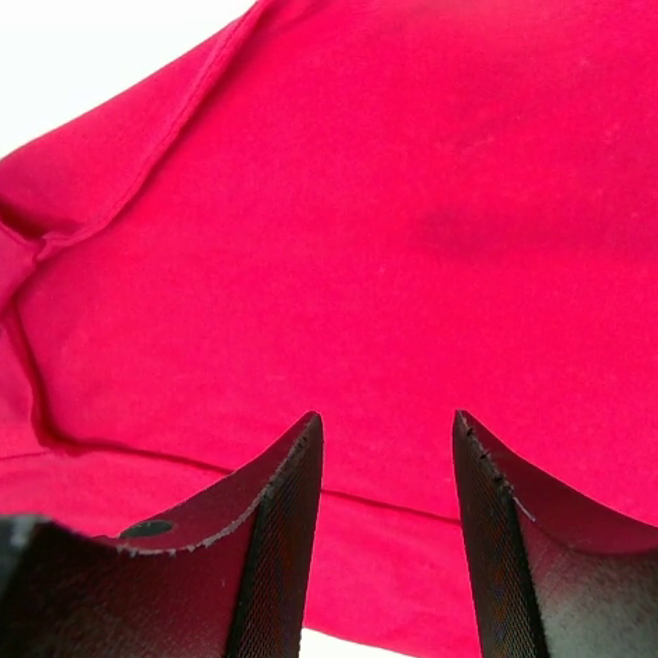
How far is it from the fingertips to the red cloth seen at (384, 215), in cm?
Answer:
About 10.2 centimeters
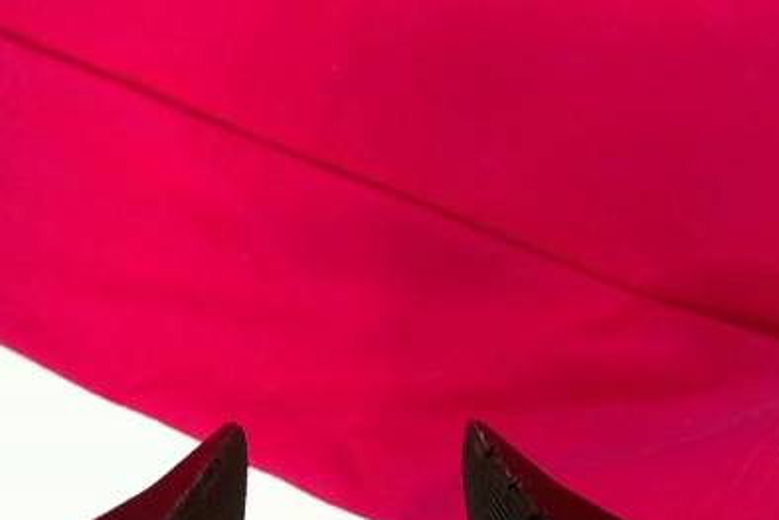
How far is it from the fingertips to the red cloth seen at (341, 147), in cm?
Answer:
About 9.8 centimeters
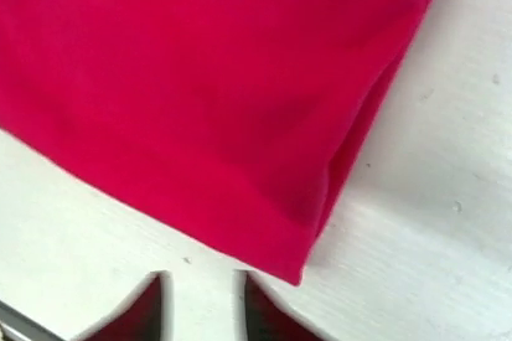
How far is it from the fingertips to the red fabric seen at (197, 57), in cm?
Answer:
About 7.7 centimeters
